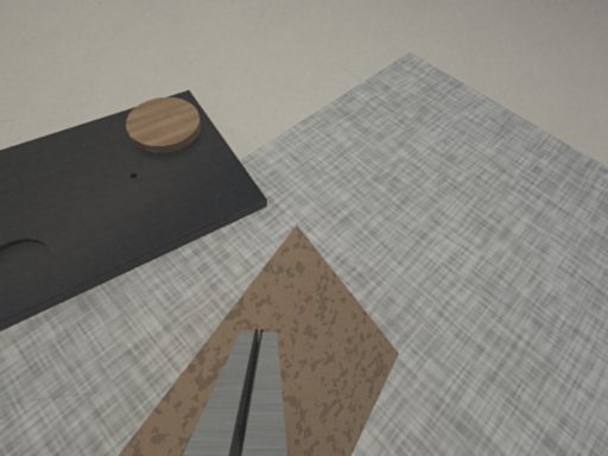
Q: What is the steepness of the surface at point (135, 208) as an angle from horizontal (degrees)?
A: 0
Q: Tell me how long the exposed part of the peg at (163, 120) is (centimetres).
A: 0.7
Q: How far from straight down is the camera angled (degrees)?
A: 32
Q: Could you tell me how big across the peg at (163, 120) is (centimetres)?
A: 5.3
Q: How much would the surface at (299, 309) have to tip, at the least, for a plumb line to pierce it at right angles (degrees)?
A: 44
